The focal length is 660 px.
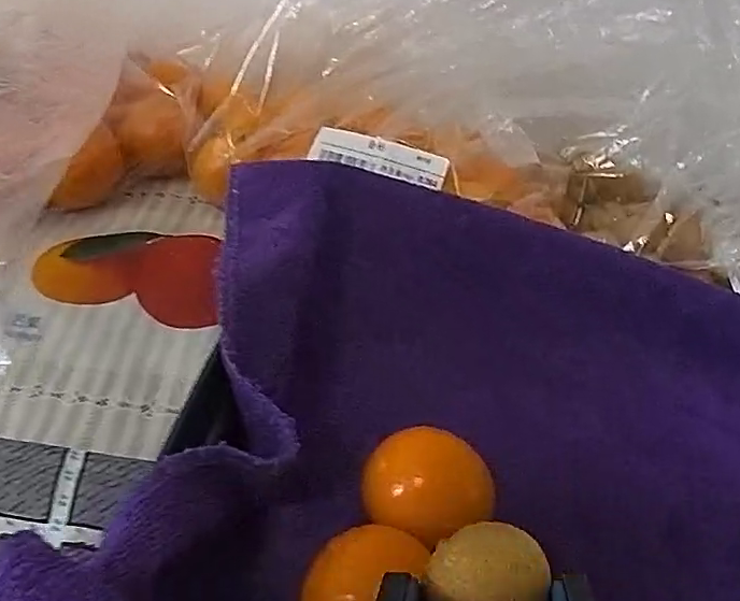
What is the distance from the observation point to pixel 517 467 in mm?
195

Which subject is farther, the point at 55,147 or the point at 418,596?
the point at 55,147

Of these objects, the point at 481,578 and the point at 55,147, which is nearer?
the point at 481,578

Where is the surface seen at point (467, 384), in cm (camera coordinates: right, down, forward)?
(3.2, 2.8, 21.8)

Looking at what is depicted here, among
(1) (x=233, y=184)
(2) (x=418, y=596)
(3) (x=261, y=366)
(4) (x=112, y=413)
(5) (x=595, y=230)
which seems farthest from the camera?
(5) (x=595, y=230)

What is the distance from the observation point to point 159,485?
13.4 centimetres

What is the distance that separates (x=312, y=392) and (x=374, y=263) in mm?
58

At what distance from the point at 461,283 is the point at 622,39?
0.510ft

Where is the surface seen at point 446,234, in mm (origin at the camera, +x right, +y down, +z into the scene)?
(27, -24, 238)

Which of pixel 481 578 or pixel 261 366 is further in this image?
pixel 261 366

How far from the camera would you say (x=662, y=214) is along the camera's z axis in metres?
0.269

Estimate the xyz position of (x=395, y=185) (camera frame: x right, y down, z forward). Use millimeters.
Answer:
(8, -42, 242)

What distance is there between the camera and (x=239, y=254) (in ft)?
0.647

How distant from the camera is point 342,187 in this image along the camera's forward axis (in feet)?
0.772

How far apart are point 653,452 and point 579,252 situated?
0.079 meters

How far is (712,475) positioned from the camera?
0.205m

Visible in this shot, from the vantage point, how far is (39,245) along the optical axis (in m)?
0.246

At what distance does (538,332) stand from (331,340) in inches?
3.04

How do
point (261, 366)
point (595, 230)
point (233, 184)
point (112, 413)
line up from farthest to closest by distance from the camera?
point (595, 230) > point (233, 184) > point (112, 413) > point (261, 366)

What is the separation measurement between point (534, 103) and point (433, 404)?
163 mm

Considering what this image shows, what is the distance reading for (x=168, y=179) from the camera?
11.74 inches

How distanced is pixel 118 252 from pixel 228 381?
113 mm

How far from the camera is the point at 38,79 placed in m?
0.236
